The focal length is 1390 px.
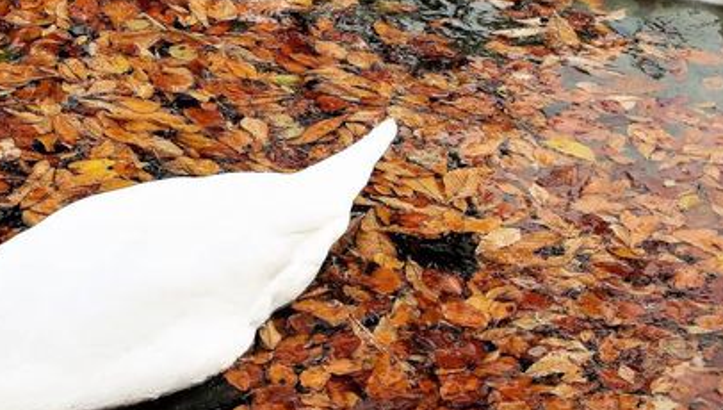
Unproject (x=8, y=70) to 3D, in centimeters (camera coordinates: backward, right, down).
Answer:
(-639, -164, -62)

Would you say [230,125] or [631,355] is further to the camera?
[230,125]

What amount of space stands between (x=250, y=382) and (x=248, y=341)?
139mm

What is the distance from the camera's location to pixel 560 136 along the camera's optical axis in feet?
21.5

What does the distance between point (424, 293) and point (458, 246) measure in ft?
1.25

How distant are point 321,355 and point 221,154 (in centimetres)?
138

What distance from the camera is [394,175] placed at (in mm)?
6077

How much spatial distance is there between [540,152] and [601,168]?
283mm

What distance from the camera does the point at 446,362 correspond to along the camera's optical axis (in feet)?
16.4

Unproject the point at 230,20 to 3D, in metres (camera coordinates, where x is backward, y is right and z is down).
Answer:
(-7.09, -0.67, -0.95)

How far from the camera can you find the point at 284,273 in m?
4.88

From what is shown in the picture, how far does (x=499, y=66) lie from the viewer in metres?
7.07

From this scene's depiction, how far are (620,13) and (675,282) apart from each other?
248 cm

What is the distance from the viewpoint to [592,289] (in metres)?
5.51

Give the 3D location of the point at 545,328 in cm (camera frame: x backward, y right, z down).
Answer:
(-524, 69, 46)

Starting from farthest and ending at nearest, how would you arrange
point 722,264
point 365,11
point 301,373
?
point 365,11 → point 722,264 → point 301,373

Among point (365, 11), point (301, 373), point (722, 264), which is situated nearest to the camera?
point (301, 373)

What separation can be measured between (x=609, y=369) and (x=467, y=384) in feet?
1.82

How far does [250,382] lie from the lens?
478 cm

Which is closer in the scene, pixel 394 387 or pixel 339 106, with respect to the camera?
pixel 394 387

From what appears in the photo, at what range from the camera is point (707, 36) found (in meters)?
7.58

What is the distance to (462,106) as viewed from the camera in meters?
6.69

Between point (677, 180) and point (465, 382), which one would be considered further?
point (677, 180)
